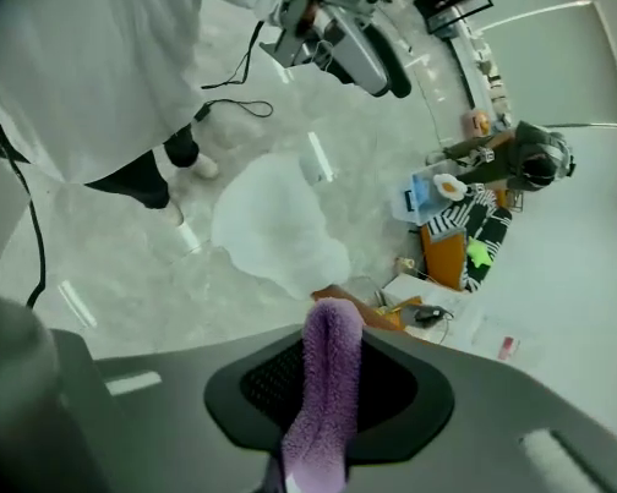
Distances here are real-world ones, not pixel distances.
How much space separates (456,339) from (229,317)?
1539 millimetres

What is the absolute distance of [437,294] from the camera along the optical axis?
1.236 metres

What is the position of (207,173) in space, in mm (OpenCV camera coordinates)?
(-544, -379, 898)

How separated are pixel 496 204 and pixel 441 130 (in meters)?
1.267

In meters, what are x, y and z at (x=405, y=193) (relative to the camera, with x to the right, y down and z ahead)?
(0.803, -0.438, 1.367)

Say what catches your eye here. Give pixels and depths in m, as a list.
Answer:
- purple cloth (331, 357): 0.077 m

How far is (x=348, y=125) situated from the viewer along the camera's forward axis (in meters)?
1.186

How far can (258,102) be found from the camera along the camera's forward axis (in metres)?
0.945

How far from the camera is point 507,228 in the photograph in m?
1.439

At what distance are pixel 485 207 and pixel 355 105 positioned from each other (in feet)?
6.082

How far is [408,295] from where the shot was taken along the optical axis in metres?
1.375

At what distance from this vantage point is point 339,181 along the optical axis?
125.1 cm

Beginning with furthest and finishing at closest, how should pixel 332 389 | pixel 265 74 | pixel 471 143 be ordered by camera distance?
pixel 471 143
pixel 265 74
pixel 332 389

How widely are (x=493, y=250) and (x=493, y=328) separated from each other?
1035mm

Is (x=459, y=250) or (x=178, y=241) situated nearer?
(x=178, y=241)

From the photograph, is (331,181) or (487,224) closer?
(331,181)

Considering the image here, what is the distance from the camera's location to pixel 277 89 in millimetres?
961

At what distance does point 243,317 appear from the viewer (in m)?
1.158
